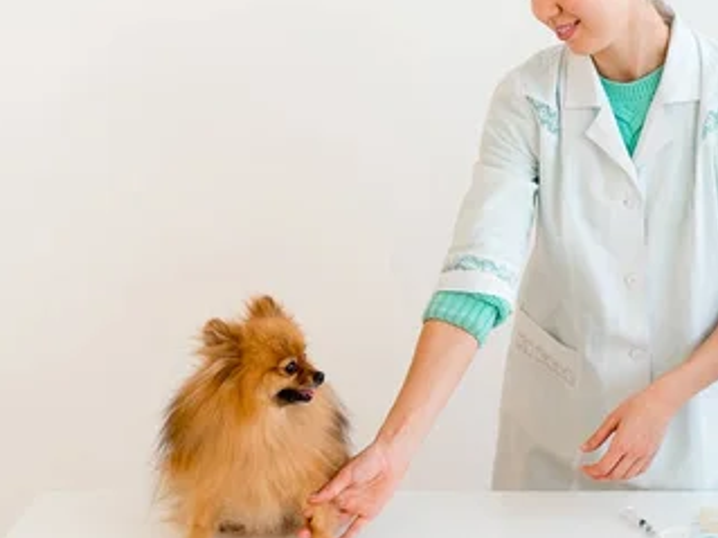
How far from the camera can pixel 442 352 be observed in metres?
1.91

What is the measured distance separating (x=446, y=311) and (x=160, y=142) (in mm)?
1035

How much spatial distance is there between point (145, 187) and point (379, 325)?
1.86 feet

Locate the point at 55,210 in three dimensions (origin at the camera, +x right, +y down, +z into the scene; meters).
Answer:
(-0.63, -0.12, 2.78)

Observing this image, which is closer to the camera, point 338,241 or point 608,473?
point 608,473

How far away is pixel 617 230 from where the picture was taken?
205 cm

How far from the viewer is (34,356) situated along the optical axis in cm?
285

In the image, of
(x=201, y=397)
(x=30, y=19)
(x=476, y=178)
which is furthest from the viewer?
(x=30, y=19)

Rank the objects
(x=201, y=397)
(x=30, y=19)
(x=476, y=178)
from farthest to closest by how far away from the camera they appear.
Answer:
(x=30, y=19) → (x=476, y=178) → (x=201, y=397)

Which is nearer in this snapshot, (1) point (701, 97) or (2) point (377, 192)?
(1) point (701, 97)

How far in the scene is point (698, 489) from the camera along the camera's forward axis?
81.9 inches

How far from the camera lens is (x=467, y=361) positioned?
6.34 ft

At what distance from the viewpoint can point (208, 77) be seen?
2.73m

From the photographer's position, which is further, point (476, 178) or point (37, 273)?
point (37, 273)

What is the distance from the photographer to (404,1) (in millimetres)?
2686

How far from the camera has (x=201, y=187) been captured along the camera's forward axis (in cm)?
277

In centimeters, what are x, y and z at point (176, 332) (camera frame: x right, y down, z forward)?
(-39, 13, 285)

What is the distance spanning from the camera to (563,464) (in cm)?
220

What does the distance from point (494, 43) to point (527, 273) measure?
2.15 feet

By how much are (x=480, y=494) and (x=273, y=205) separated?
3.22 feet

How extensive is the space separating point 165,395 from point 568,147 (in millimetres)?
1205

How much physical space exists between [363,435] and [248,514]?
1169 mm

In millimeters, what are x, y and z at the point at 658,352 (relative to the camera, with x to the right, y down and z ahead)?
(474, 132, 2093)
